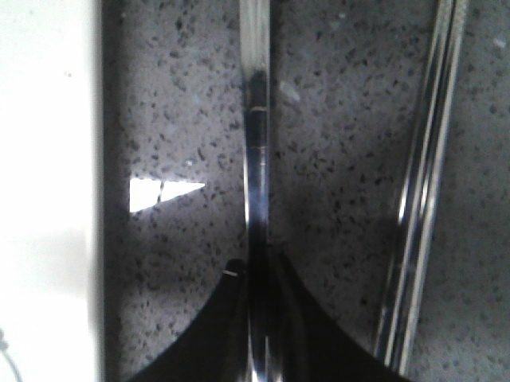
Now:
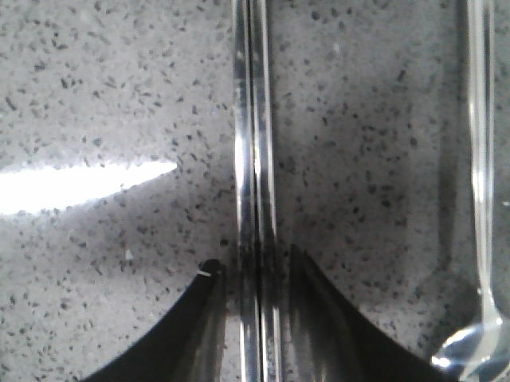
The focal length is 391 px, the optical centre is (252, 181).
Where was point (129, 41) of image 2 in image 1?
[317, 112]
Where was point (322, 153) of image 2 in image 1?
[475, 234]
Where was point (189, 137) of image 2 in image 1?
[352, 202]
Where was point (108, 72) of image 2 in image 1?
[293, 136]
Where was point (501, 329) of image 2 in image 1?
out of view
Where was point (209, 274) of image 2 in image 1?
on the gripper
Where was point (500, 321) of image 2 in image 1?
out of view
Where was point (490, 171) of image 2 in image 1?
out of view
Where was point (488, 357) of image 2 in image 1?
out of view
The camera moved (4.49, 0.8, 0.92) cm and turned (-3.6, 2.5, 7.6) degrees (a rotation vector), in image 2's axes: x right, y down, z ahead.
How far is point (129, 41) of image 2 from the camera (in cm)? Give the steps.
Same point in image 1: (317, 112)
Lens distortion: small
Corrected for the turn = (317, 112) rotated by (3.6, -2.5, -7.6) degrees = (289, 80)
Shift in x = 289 − 129 = 160 px
Pixels from centre = 289 − 252 = 37 px
Depth = (focal length × move right − pixels from centre × move ahead) ÷ shift = (391 × 4.49 − 37 × 0.92) ÷ 160 = (1755.59 − 34.04) ÷ 160 = 1721.55 ÷ 160 = 10.8 cm
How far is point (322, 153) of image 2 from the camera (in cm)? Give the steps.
Same point in image 1: (475, 234)
Lens distortion: small
Corrected for the turn = (475, 234) rotated by (3.6, -2.5, -7.6) degrees = (455, 180)
Shift in x = 455 − 322 = 133 px
Pixels from centre = 455 − 252 = 203 px
Depth = (focal length × move right − pixels from centre × move ahead) ÷ shift = (391 × 4.49 − 203 × 0.92) ÷ 133 = (1755.59 − 186.76) ÷ 133 = 1568.83 ÷ 133 = 11.8 cm
